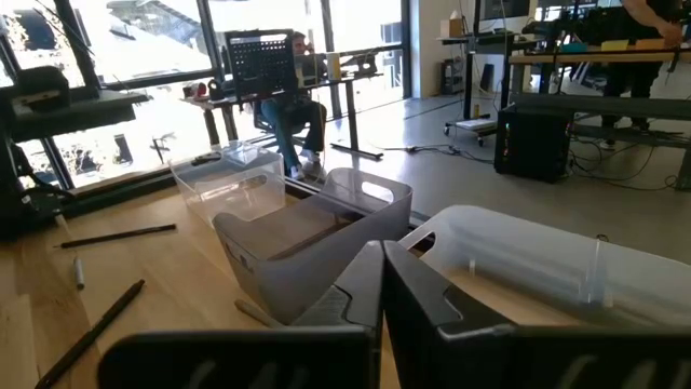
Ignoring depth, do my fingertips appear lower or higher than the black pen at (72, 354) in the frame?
higher

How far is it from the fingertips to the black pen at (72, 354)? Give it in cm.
35.5 centimetres

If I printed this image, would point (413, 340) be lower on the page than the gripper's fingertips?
yes

